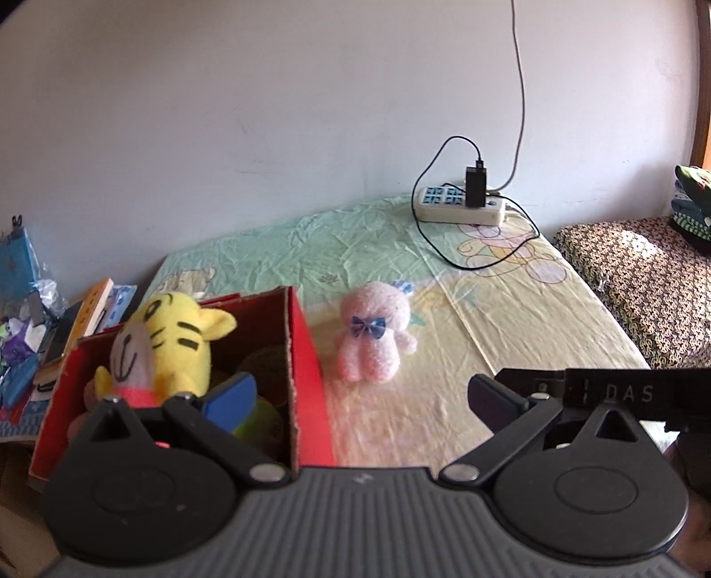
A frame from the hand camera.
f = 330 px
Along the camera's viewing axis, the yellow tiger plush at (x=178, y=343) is 20.3 centimetres out.
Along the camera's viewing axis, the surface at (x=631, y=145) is 66.1 centimetres out.
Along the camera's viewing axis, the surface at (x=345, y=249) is 57.2 centimetres out.
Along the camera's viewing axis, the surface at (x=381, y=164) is 65.3 centimetres out.
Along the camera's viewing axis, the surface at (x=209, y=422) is 7.5 centimetres out.
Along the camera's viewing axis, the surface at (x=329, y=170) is 64.3 centimetres out.
